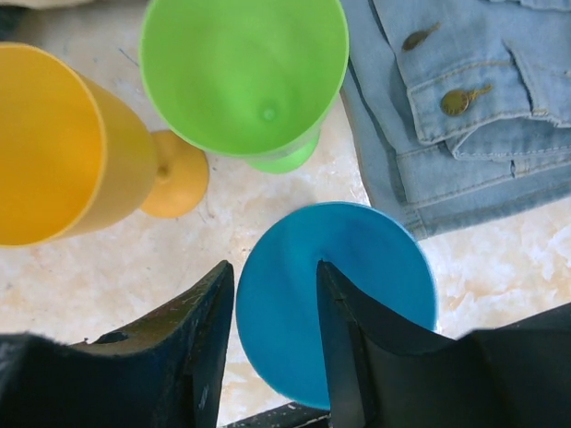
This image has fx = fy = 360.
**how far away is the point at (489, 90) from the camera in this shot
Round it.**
23 cm.

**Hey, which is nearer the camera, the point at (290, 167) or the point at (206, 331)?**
The point at (206, 331).

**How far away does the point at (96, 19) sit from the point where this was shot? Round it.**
31 cm.

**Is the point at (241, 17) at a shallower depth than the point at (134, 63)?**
Yes.

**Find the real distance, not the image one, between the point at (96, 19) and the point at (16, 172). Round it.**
19 cm.

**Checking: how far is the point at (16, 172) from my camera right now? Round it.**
18 cm.

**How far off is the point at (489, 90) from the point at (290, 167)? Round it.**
15 cm.

